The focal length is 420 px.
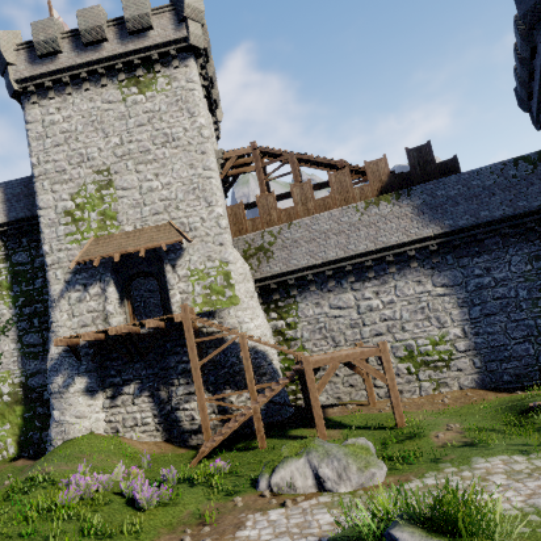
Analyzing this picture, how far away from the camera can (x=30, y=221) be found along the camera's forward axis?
78.8 ft

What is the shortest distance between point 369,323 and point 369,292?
5.26ft

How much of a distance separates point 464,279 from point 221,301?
11.6 m

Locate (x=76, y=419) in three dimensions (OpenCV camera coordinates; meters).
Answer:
(-9.43, 7.26, 18.99)

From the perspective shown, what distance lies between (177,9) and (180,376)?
19.1 metres

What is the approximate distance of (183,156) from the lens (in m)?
22.1

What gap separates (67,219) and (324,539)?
1925 cm

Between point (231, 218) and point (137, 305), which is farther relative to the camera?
point (137, 305)

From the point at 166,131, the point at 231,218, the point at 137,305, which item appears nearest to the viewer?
the point at 166,131

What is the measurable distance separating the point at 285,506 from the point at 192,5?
2378cm

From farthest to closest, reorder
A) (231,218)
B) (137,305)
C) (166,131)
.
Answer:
(137,305) > (231,218) > (166,131)

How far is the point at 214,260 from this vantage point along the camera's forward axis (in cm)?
2110

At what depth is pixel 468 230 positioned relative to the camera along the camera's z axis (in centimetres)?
2107

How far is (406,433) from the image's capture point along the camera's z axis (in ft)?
50.6

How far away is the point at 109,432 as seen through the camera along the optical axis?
1940 centimetres

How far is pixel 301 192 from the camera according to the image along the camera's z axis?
78.1ft

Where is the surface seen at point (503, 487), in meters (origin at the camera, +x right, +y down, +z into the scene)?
(5.40, 5.12, 10.18)

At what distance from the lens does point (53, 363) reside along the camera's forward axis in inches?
770

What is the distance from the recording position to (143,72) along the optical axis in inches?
901

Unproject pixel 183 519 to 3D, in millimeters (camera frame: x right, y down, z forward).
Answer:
(-2384, 6806, 10782)

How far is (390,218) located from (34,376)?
2142 centimetres

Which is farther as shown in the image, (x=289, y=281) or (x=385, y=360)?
(x=289, y=281)

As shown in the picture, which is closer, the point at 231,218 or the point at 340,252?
the point at 340,252
